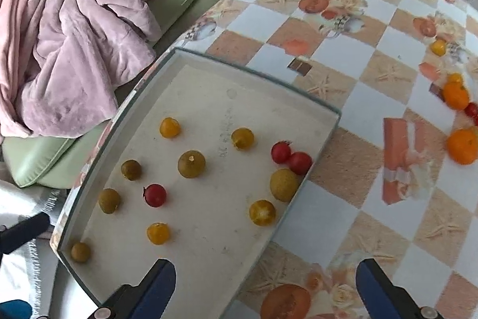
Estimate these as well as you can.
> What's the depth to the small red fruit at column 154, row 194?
Its depth is about 22.4 centimeters.
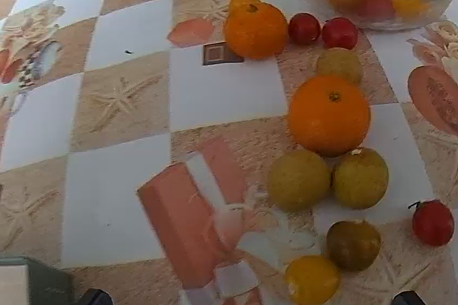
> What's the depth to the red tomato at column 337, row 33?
Its depth is about 17.3 centimeters.
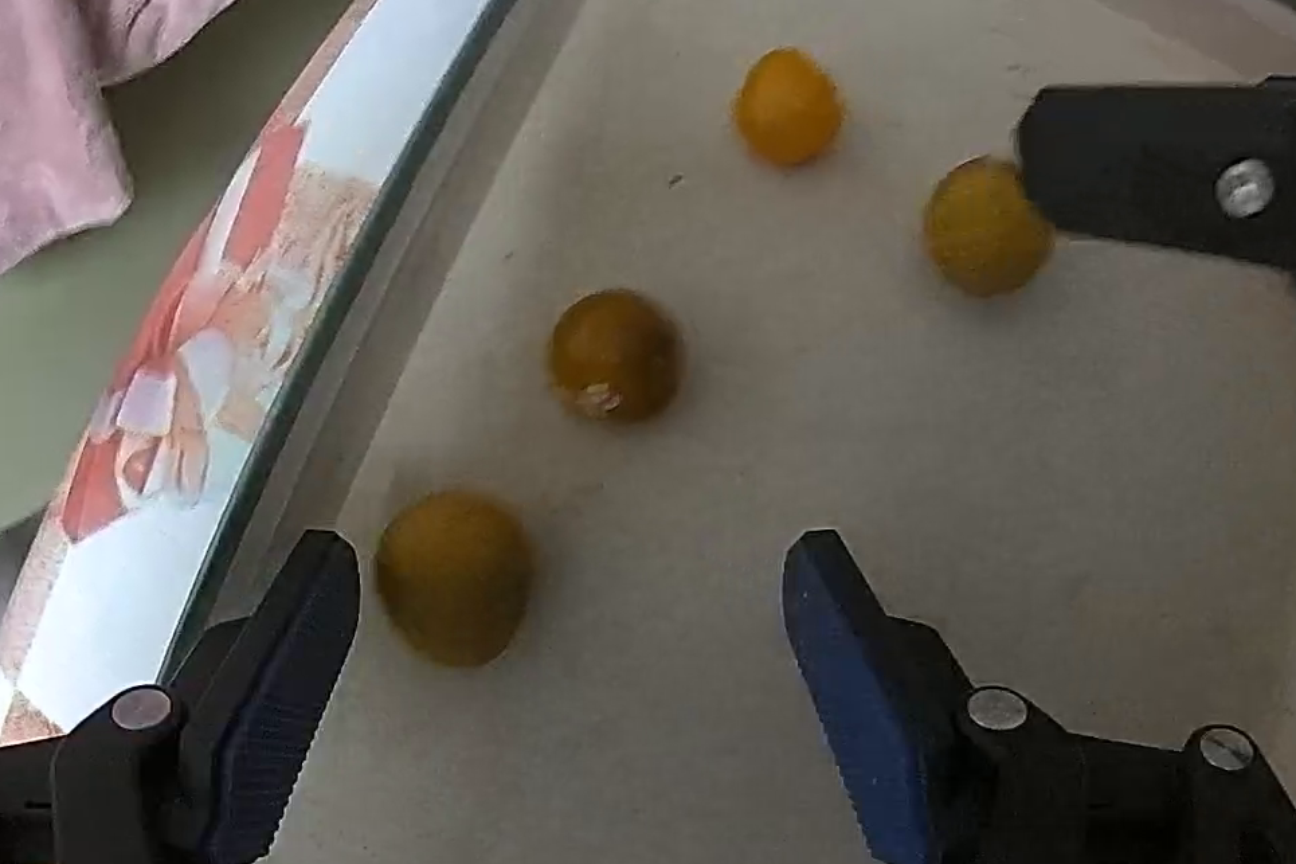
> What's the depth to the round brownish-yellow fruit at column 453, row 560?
Its depth is about 12.2 centimeters.
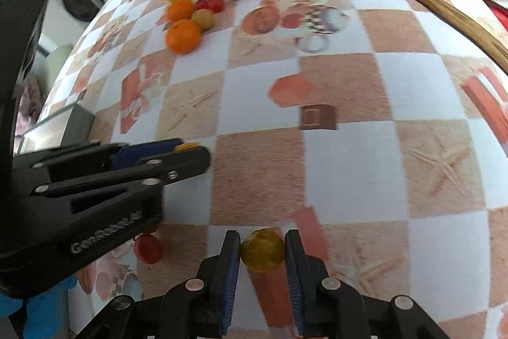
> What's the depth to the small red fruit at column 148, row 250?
Its depth is about 15.1 centimeters.
